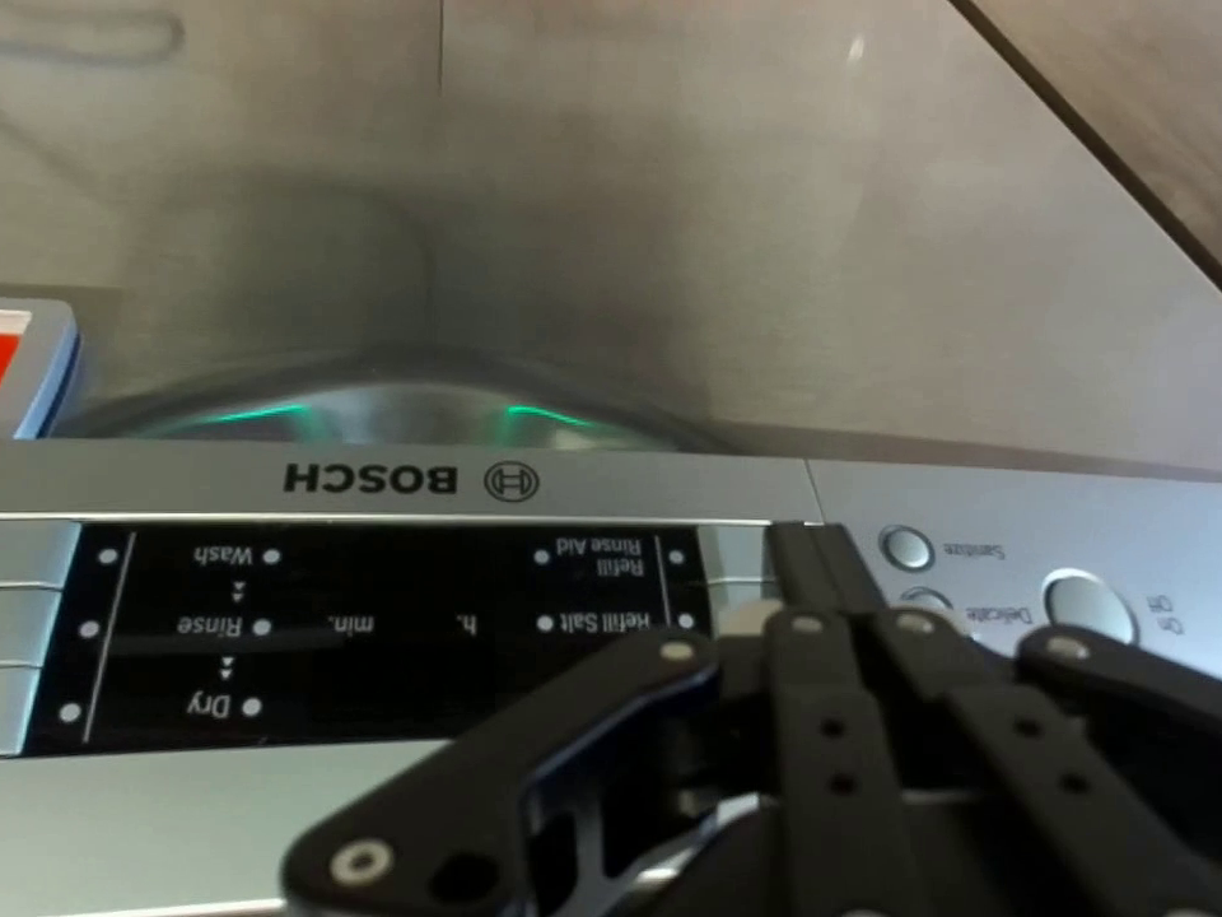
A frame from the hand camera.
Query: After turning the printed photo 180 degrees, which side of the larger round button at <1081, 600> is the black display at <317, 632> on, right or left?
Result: Right
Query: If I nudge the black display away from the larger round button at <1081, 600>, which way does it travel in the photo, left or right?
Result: Left
